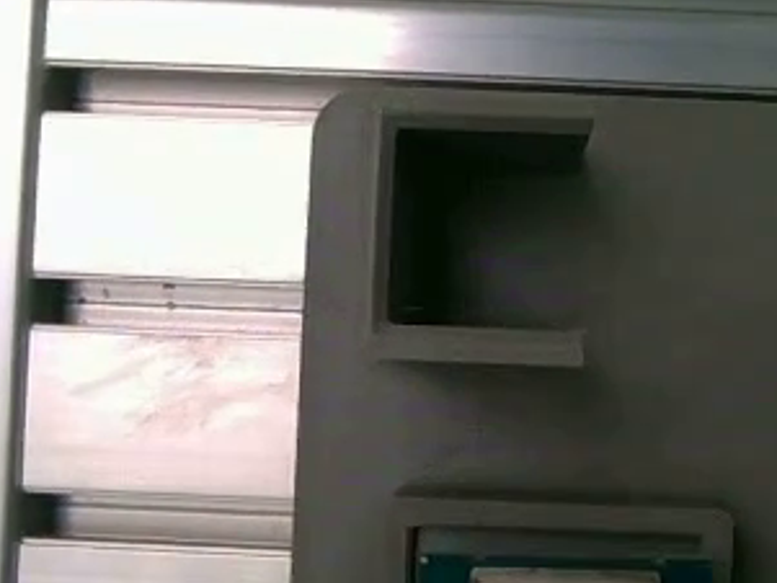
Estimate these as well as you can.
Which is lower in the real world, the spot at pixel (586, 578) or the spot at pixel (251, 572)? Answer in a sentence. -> It's the spot at pixel (251, 572).
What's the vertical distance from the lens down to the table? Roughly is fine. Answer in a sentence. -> The camera is at 19 cm.
